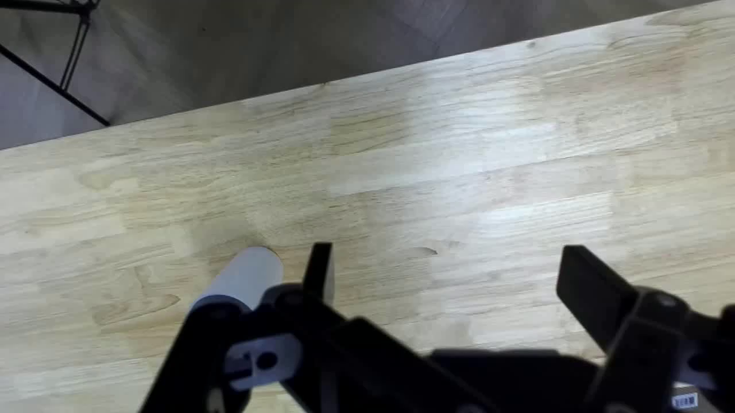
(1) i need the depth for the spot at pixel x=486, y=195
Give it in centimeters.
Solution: Approximately 52.2 centimeters.
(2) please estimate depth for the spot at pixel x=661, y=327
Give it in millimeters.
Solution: Approximately 96 millimeters.
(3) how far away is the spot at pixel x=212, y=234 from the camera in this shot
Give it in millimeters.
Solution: Approximately 564 millimeters.
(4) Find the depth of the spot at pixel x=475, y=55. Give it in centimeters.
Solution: Approximately 46.5 centimeters.
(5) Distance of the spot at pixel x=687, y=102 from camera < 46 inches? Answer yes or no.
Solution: Yes.
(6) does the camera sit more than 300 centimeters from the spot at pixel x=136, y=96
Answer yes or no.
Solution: No.
